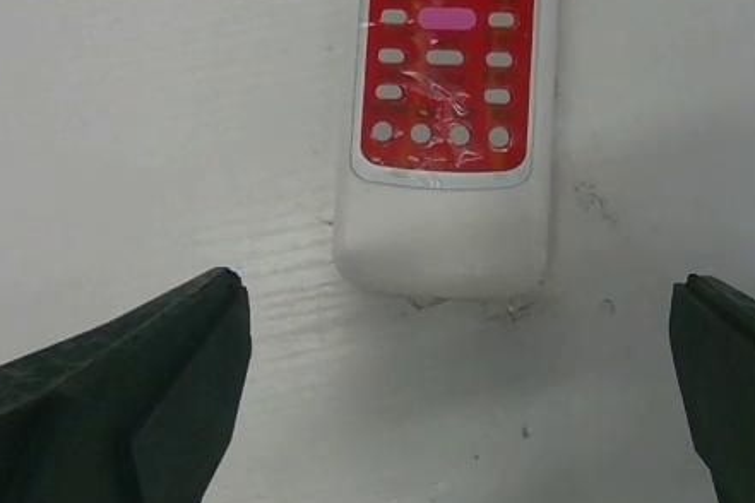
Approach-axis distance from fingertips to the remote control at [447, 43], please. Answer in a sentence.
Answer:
For the fingertips to be even with the remote control at [447, 43], the arm must advance 2.6 inches.
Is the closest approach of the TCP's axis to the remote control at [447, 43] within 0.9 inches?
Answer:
yes
